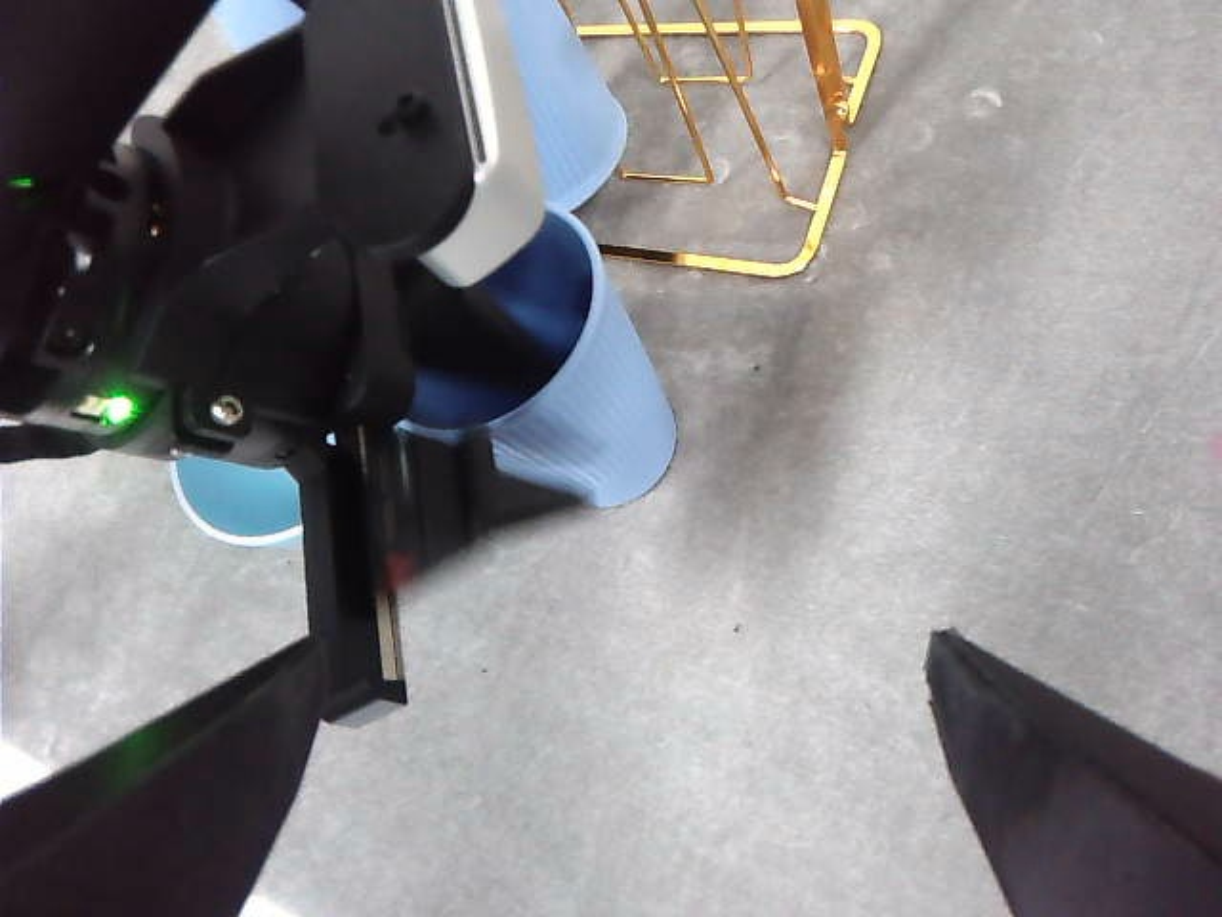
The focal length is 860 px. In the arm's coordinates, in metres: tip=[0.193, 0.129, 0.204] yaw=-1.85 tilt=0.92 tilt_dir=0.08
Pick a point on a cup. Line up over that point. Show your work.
Cup: pixel (592, 402)
Going straight down, the gripper lands at: (872, 793)
Error right in the image ~ -0.054 m
Error up in the image ~ 0.105 m
Image right, in the arm's axes = (cos(yaw), sin(yaw)) = (cos(-1.85), sin(-1.85)) = (-0.276, -0.961)
Image up, in the arm's axes = (-sin(yaw), cos(yaw)) = (0.961, -0.276)
Move = error right * image right + error up * image up = -0.054 * (-0.276, -0.961) + 0.105 * (0.961, -0.276) = (0.116, 0.023) m
Target = tip + move = (0.193, 0.129) + (0.116, 0.023) = (0.309, 0.152) m
Distance to move = sqrt(0.116**2 + 0.023**2) = 0.118 m
Lined up before the move (within 0.02 m)? 0.118 >= 0.02, so no
